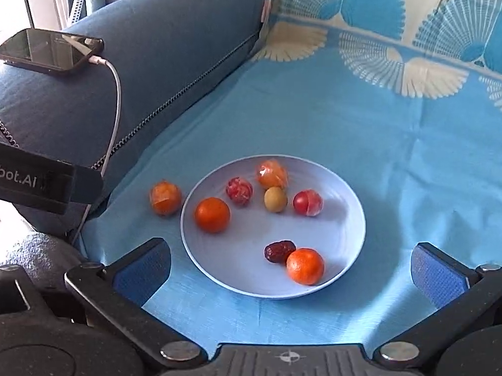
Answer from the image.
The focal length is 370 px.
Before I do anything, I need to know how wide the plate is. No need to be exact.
I'd say 8 inches.
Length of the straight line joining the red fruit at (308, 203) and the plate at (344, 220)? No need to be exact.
Roughly 2 inches.
